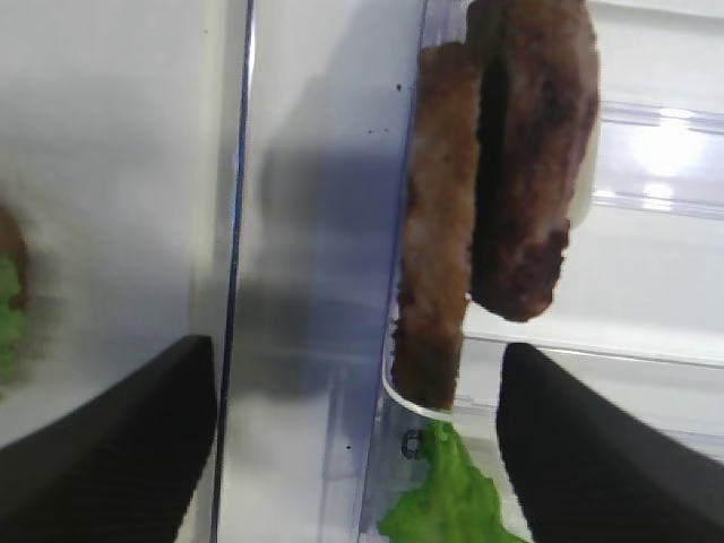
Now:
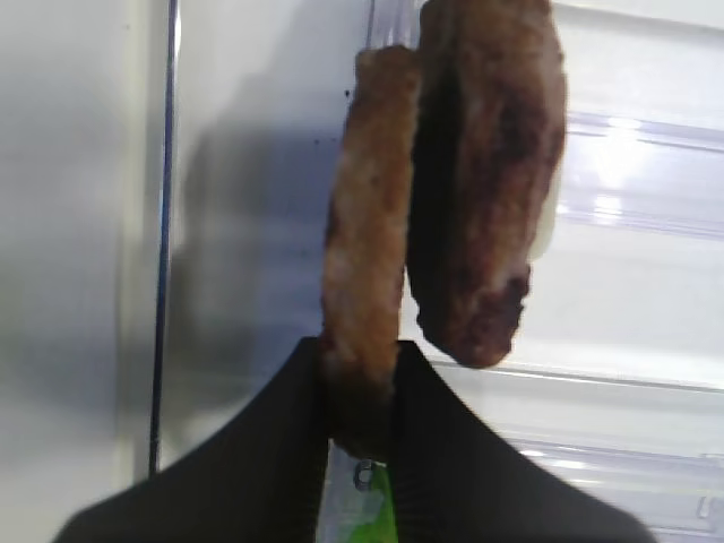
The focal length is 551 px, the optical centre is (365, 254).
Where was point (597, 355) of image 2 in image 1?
[635, 334]
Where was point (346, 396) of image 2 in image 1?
moved
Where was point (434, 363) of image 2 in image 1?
[478, 340]
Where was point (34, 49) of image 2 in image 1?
[127, 54]
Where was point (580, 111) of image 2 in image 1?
[617, 102]
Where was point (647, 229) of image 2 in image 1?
[683, 212]
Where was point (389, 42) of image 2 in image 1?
[438, 42]
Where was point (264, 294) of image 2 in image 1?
[322, 273]
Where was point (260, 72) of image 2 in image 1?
[322, 72]
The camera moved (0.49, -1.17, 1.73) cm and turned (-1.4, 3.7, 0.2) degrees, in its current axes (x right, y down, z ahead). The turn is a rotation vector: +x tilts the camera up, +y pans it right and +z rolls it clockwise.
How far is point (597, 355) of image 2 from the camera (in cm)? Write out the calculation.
In image 1: (635, 334)
Lens distortion: small
Without the rotation = (635, 334) rotated by (1.4, -3.7, -0.2) degrees = (592, 317)
Disparity in y = 317 − 355 = -38 px
Pixels from centre = 317 − 254 = 63 px
Depth = (focal length × move down − pixels from centre × move ahead) ÷ disparity = (551 × (-1.17) − 63 × 1.73) ÷ (-38) = (-644.67 − 108.99) ÷ (-38) = -753.66 ÷ (-38) = 19.8 cm
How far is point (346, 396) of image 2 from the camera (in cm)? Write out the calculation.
In image 1: it moved, so can't triangulate
Depth by eye ≈ 10.0 cm
